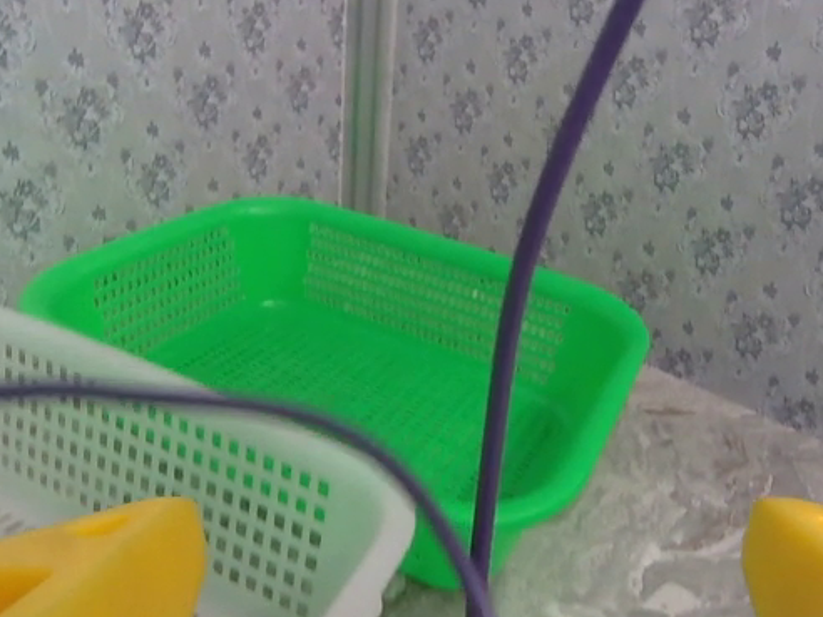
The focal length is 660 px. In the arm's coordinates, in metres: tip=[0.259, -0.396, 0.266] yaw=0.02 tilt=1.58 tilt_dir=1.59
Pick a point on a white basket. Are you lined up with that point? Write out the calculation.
White basket: at (305, 555)
Spot straight below the gripper: below the image
Offset right in the image ≈ -0.058 m
Offset up in the image ≈ 0.160 m
Image right, in the arm's axes = (cos(yaw), sin(yaw)) = (cos(0.02), sin(0.02)) = (1.000, 0.020)
Image up, in the arm's axes = (-sin(yaw), cos(yaw)) = (-0.020, 1.000)
Move = offset right × image right + offset up × image up = -0.058 × (1.000, 0.020) + 0.160 × (-0.020, 1.000) = (-0.061, 0.159) m
Target = tip + move = (0.259, -0.396) + (-0.061, 0.159) = (0.198, -0.237) m
Length of the move = √((-0.061)² + 0.159²) = 0.170 m
Lined up (within 0.02 m)? 0.170 ≥ 0.02, so no
